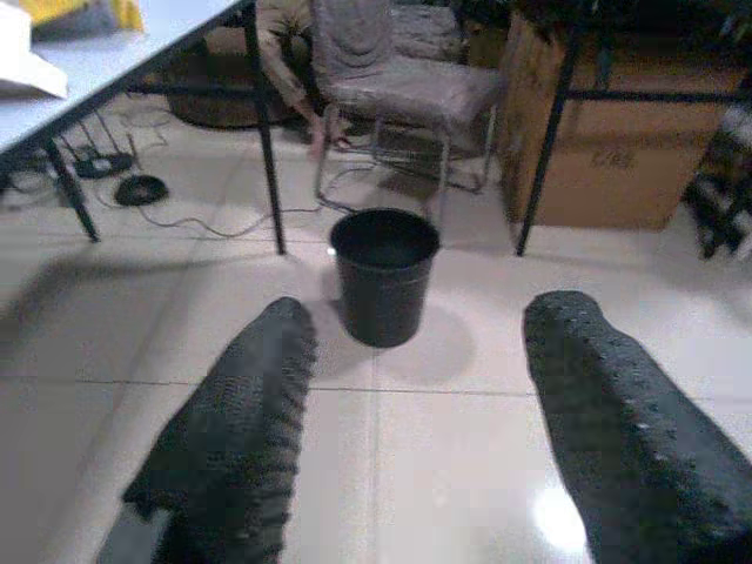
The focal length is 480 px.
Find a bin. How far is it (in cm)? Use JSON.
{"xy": [383, 276], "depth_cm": 96.8}
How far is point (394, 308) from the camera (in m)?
1.043
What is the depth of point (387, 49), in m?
1.525
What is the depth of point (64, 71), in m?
0.518
